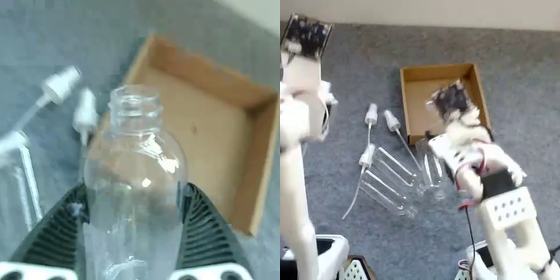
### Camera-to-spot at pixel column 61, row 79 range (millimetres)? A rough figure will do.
276 mm.

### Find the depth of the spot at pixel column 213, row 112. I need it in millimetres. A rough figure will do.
299 mm.

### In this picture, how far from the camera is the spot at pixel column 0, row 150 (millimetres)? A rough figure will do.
241 mm.

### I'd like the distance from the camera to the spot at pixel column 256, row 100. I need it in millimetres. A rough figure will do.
294 mm.

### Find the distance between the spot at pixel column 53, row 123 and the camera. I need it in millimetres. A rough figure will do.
266 mm.

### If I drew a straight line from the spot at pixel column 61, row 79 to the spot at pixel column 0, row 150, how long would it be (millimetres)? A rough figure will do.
93 mm.

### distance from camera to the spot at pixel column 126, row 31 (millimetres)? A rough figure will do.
325 mm.

